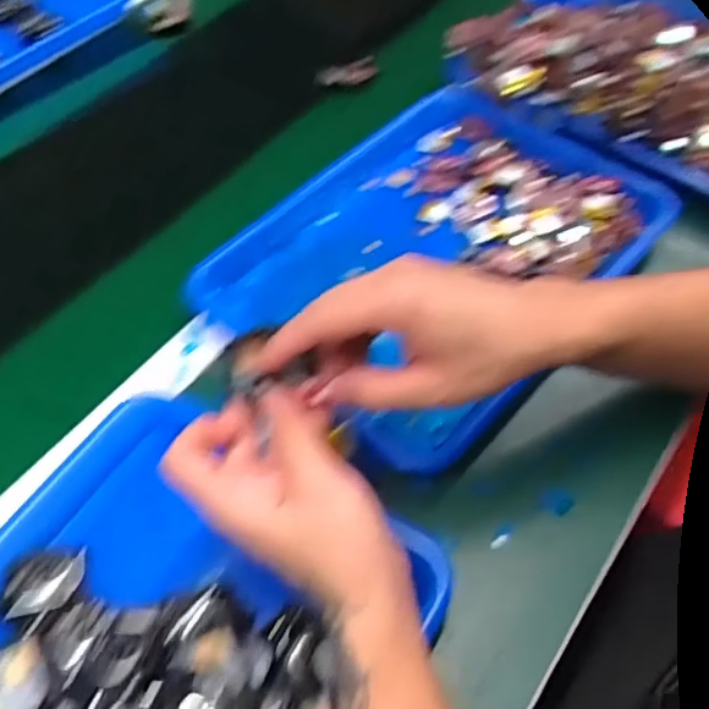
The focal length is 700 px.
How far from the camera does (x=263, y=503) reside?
0.33 metres

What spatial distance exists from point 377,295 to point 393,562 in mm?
126

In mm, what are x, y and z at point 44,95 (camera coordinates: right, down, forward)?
(-341, -284, 766)

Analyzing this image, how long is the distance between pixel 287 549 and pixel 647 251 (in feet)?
1.23

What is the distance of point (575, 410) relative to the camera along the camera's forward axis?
488 millimetres

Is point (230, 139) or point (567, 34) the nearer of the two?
point (567, 34)

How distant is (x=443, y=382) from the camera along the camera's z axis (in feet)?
1.12

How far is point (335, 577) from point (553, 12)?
609mm

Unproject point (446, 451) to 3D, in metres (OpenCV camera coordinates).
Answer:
(0.058, 0.061, 0.440)

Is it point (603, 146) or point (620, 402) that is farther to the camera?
point (603, 146)

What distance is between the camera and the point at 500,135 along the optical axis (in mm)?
632

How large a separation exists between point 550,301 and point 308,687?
0.24m

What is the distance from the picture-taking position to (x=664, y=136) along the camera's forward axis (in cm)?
58.3

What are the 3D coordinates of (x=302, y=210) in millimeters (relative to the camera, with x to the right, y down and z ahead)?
(-43, -120, 580)

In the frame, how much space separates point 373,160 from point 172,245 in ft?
0.69

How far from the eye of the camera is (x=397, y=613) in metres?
0.32

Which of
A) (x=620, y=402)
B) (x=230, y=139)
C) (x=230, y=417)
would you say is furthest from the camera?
(x=230, y=139)

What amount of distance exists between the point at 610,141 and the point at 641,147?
0.03m

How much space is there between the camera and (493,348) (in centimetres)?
33.9

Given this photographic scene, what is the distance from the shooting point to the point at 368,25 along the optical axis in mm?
1295

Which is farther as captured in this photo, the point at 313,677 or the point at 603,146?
the point at 603,146

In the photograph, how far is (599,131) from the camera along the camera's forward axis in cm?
59.6

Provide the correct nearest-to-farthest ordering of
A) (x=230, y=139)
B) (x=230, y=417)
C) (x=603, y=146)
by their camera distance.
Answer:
(x=230, y=417)
(x=603, y=146)
(x=230, y=139)
